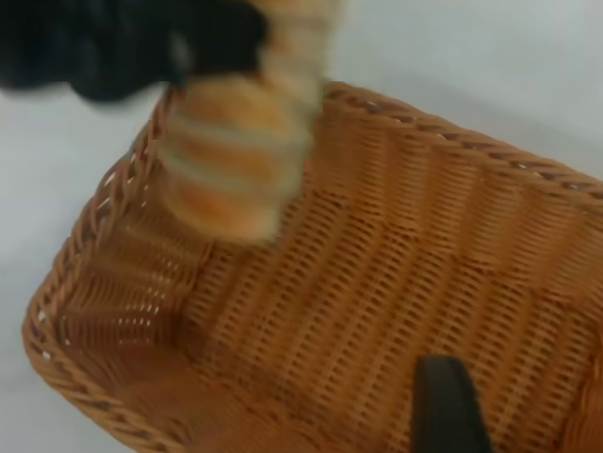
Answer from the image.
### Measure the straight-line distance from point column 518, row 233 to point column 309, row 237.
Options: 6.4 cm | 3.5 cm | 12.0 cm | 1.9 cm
12.0 cm

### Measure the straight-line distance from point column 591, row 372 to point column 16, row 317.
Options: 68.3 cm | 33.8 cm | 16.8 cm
33.8 cm

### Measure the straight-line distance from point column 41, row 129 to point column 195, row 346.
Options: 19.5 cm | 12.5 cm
19.5 cm

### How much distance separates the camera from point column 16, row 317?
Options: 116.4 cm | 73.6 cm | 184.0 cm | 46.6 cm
46.6 cm

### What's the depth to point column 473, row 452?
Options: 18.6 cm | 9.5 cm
9.5 cm

